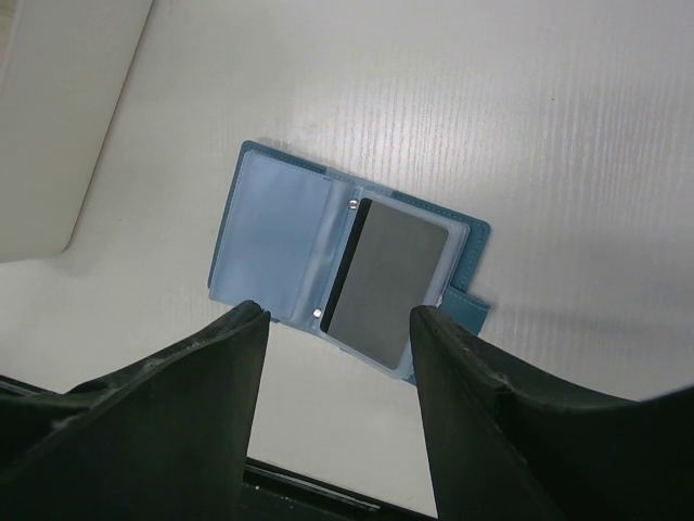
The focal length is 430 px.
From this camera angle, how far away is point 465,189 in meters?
0.232

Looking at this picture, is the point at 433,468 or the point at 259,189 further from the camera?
the point at 259,189

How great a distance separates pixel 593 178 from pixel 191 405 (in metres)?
0.212

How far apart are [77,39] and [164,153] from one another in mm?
82

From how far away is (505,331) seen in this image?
9.14 inches

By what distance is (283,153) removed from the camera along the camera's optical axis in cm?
26.1

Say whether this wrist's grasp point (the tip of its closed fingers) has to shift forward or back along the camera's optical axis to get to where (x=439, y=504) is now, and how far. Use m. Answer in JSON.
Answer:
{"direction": "back", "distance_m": 0.044}

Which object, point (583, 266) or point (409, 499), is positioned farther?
point (409, 499)

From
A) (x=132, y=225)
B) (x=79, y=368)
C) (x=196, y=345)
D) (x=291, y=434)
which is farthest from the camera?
(x=79, y=368)

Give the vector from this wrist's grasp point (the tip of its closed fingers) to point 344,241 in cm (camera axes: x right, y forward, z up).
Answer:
(0.3, 10.1, 2.8)

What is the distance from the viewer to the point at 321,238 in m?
0.254

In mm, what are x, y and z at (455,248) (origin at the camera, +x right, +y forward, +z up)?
(59, 224, 5)

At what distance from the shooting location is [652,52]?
19.6cm

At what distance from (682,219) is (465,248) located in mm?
100

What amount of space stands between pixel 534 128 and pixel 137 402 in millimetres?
219

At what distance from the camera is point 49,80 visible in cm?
25.9

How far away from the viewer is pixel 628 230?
0.678 ft

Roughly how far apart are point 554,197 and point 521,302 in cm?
5.8

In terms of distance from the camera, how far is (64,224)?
1.086 feet

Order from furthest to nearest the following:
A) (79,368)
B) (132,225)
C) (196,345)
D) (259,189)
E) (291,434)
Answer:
(79,368)
(132,225)
(291,434)
(259,189)
(196,345)

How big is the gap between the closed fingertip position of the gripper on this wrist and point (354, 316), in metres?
0.103

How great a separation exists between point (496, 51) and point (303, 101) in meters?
0.113

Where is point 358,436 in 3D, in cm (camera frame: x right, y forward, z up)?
(0.9, 27.1, -11.5)

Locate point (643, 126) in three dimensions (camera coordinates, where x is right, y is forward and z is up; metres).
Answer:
(0.142, 0.200, 0.062)

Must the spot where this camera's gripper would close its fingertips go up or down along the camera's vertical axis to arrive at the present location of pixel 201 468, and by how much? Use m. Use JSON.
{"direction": "down", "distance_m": 0.022}

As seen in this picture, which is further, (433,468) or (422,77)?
(422,77)

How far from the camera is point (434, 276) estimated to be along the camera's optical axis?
22.8 cm
